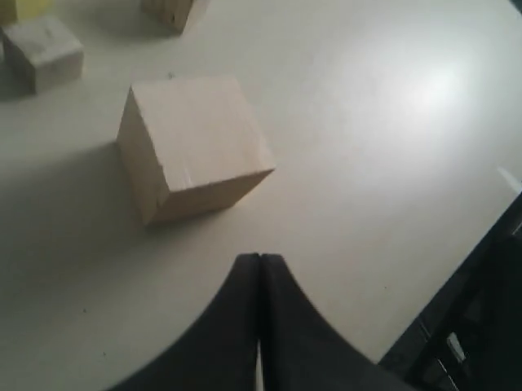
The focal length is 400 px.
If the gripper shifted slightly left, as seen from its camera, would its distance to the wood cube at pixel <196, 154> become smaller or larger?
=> Smaller.
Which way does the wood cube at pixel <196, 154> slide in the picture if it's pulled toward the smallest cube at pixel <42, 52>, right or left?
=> Left.
